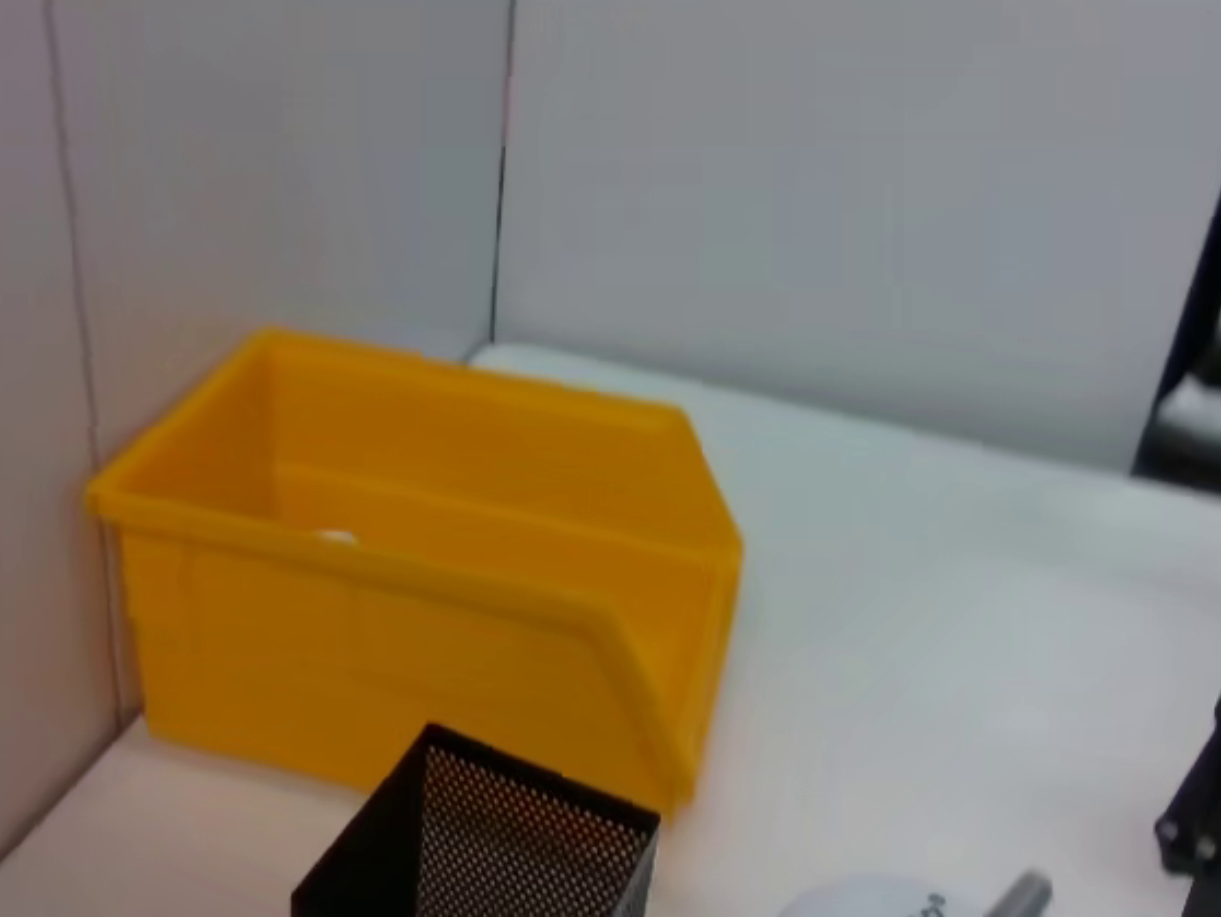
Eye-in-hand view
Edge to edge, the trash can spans 16.9 centimetres.
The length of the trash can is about 24.3 centimetres.
